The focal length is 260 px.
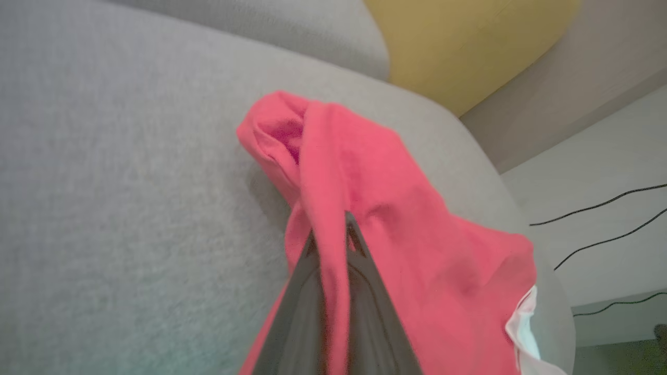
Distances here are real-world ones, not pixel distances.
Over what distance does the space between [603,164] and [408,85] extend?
2.054 ft

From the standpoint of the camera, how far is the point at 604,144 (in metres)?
0.689

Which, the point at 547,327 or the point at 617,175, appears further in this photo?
the point at 617,175

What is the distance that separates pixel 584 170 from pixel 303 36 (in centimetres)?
87.2

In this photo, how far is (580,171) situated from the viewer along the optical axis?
0.731 meters

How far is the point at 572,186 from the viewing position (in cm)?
74.7

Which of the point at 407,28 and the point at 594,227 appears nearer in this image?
the point at 407,28

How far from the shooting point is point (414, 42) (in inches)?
21.23

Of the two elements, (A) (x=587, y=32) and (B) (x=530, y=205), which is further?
(B) (x=530, y=205)

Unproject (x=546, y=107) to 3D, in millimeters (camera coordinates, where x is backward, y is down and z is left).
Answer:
(-622, -232, -535)

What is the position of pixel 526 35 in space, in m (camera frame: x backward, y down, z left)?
(-0.564, -0.379, -0.443)

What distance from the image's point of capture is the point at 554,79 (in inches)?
23.57

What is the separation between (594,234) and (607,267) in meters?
0.100

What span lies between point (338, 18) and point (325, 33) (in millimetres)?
78

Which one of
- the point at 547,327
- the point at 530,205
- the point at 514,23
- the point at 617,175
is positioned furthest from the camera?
the point at 530,205

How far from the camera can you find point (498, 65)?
23.91 inches

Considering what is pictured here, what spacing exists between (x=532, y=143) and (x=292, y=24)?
0.663 metres

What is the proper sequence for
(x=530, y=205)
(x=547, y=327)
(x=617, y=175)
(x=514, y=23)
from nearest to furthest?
1. (x=547, y=327)
2. (x=514, y=23)
3. (x=617, y=175)
4. (x=530, y=205)

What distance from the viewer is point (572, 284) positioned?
2.486 ft

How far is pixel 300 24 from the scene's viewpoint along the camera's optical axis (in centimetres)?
39.0

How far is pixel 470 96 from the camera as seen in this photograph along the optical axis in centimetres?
70.4

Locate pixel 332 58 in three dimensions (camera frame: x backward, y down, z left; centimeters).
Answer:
(-46.1, -25.7, 0.2)

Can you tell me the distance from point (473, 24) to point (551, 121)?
33.4 cm
